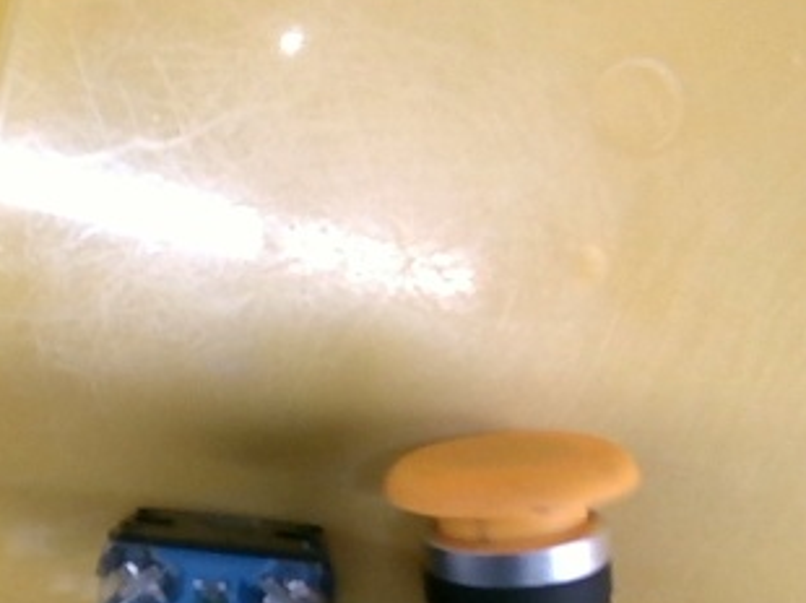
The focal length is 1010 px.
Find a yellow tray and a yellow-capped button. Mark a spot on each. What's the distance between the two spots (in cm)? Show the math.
Yellow tray: pixel (240, 133), depth ≈ 17.2 cm
Yellow-capped button: pixel (516, 487), depth ≈ 15.4 cm
Gap across the image ≈ 7.3 cm
Depth gap = 17.2 - 15.4 = 1.8 cm
Straight-line distance = √(gap across the image² + depth gap²) = √(7.3² + 1.8²) = 7.5 cm
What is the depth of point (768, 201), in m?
0.176
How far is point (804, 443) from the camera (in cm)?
17.9
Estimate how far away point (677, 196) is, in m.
0.175
